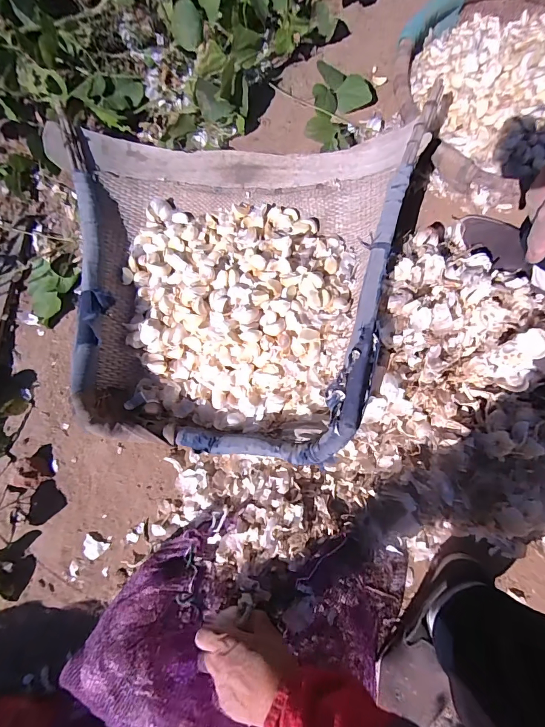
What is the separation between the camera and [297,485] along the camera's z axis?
0.52m

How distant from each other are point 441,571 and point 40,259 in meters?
0.79

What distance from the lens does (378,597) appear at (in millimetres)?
512

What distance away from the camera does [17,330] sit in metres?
0.65

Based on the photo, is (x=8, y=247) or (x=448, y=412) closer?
(x=448, y=412)

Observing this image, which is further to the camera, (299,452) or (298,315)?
(298,315)

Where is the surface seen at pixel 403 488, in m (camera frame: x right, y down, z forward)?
(0.192, 0.181, 0.521)

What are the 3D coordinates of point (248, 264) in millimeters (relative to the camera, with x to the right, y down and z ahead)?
(-37, -155, 572)

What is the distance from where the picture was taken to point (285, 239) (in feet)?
1.89

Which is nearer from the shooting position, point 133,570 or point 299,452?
point 299,452

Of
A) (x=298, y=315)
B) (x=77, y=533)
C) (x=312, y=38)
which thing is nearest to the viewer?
(x=298, y=315)

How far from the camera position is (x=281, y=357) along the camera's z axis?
0.53m

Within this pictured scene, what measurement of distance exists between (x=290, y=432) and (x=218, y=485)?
0.15 meters

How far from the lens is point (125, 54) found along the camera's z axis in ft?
2.32

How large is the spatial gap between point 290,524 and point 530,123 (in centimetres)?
72.2

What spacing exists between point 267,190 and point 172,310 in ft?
0.89

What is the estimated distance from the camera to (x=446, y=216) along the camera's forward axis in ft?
2.12

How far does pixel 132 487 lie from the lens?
0.58 meters

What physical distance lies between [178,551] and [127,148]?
672mm

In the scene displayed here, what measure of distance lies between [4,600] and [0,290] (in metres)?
0.49

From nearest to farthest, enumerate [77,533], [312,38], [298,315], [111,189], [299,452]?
[299,452]
[298,315]
[77,533]
[111,189]
[312,38]

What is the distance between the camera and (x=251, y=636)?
39.6cm

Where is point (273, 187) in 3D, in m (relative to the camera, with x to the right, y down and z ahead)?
(0.004, -0.312, 0.644)
